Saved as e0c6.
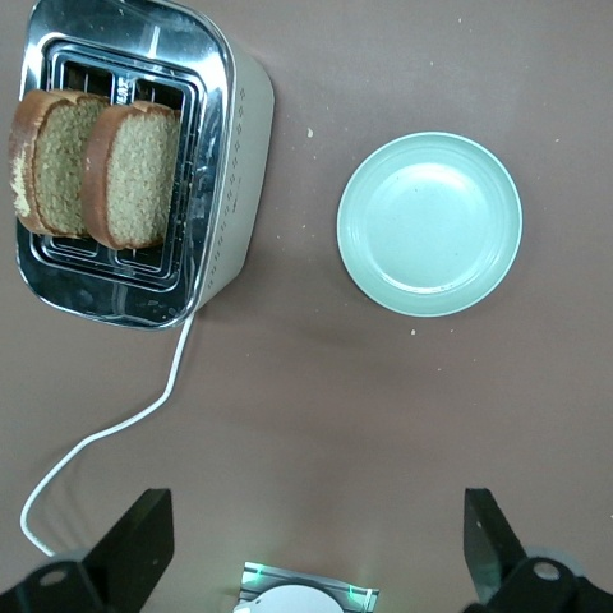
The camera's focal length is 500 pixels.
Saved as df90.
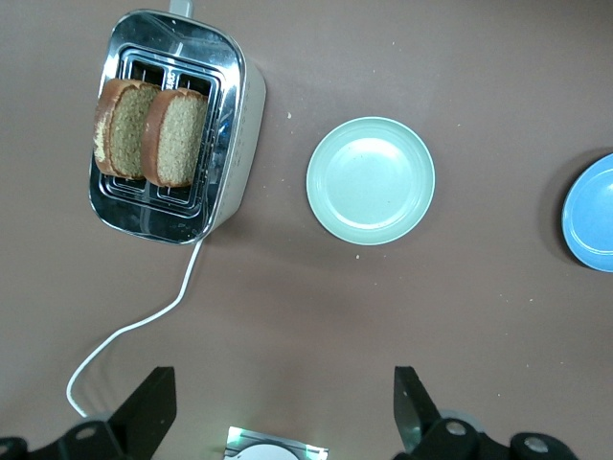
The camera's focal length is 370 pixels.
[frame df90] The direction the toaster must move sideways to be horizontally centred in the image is right.
